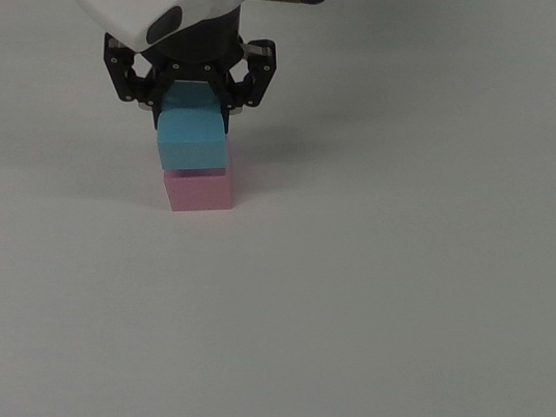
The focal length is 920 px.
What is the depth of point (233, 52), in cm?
75.5
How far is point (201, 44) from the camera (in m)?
0.708
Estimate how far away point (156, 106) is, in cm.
80.8
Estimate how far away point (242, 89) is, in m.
0.810
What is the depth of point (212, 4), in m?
0.666
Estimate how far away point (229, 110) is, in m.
0.826
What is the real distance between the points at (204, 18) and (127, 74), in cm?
11.1
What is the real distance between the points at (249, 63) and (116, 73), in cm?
11.0
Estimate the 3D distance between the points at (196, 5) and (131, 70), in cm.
16.0
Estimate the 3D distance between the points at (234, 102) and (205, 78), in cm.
4.4
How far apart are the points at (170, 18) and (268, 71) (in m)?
0.141
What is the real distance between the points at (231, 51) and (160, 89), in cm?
7.3
